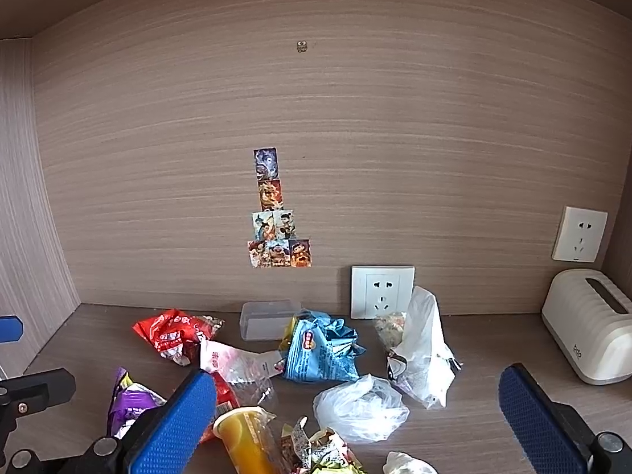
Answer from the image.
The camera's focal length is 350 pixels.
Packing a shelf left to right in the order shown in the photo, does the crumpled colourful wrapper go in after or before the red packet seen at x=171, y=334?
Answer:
after
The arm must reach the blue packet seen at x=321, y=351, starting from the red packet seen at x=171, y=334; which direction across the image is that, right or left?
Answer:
right
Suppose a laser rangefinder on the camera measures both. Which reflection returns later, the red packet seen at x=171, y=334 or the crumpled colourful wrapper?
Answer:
the red packet
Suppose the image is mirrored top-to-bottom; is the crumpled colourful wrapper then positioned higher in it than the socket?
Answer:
yes
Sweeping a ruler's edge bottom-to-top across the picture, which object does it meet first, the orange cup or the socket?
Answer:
the orange cup
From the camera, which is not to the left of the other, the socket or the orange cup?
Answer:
the socket
